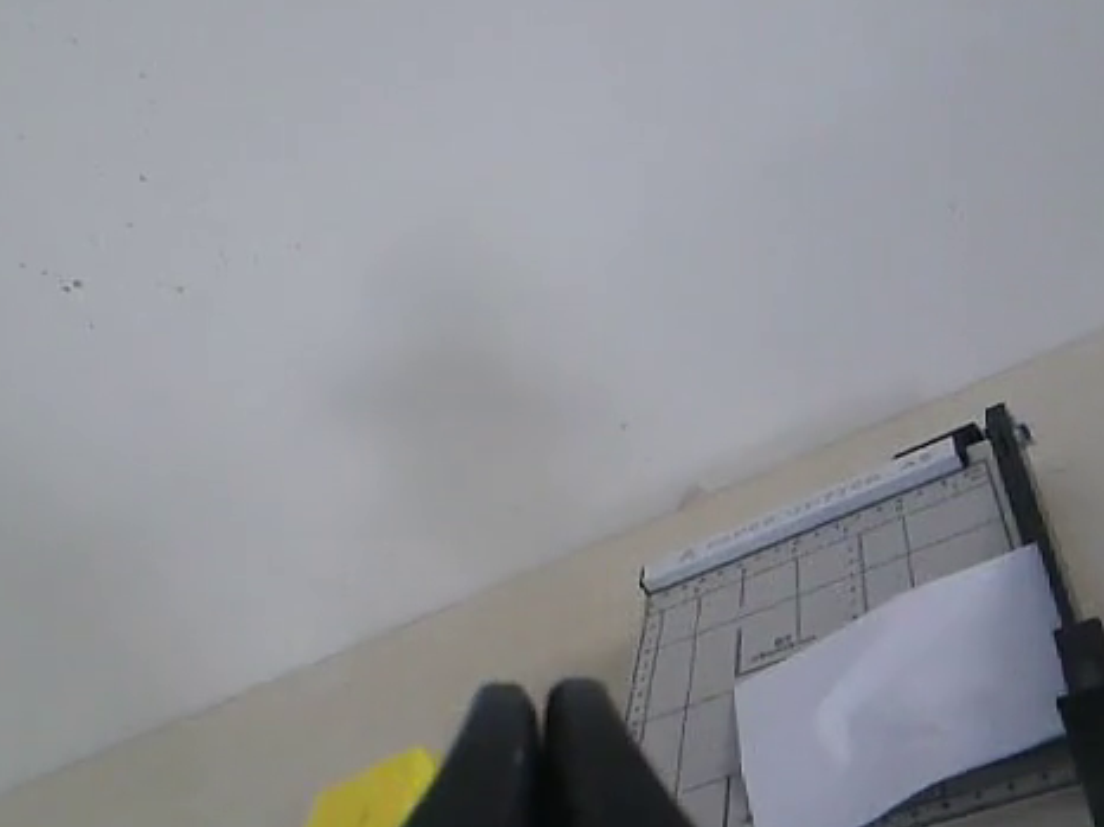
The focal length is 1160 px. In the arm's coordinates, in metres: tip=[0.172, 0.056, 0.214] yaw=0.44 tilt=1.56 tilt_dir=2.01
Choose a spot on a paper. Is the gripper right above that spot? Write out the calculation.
Paper: pixel (936, 686)
Where the gripper would land: below the picture
Offset right in the picture ≈ 0.040 m
Offset up in the picture ≈ 0.244 m
Picture right, in the arm's axes = (cos(yaw), sin(yaw)) = (cos(0.44), sin(0.44)) = (0.905, 0.426)
Picture up, in the arm's axes = (-sin(yaw), cos(yaw)) = (-0.426, 0.905)
Move = offset right × picture right + offset up × picture up = 0.040 × (0.905, 0.426) + 0.244 × (-0.426, 0.905) = (-0.068, 0.238) m
Goal = tip + move = (0.172, 0.056) + (-0.068, 0.238) = (0.104, 0.294) m
Distance to move = √((-0.068)² + 0.238²) = 0.248 m
Lined up (within 0.02 m)? 0.248 ≥ 0.02, so no
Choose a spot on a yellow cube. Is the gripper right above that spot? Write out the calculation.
Yellow cube: pixel (356, 816)
Where the gripper would land: below the picture
Offset right in the picture ≈ -0.204 m
Offset up in the picture ≈ 0.324 m
Picture right, in the arm's axes = (cos(yaw), sin(yaw)) = (cos(0.44), sin(0.44)) = (0.905, 0.426)
Picture up, in the arm's axes = (-sin(yaw), cos(yaw)) = (-0.426, 0.905)
Move = offset right × picture right + offset up × picture up = -0.204 × (0.905, 0.426) + 0.324 × (-0.426, 0.905) = (-0.323, 0.206) m
Goal = tip + move = (0.172, 0.056) + (-0.323, 0.206) = (-0.151, 0.262) m
Distance to move = √((-0.323)² + 0.206²) = 0.383 m
Lined up (within 0.02 m)? 0.383 ≥ 0.02, so no
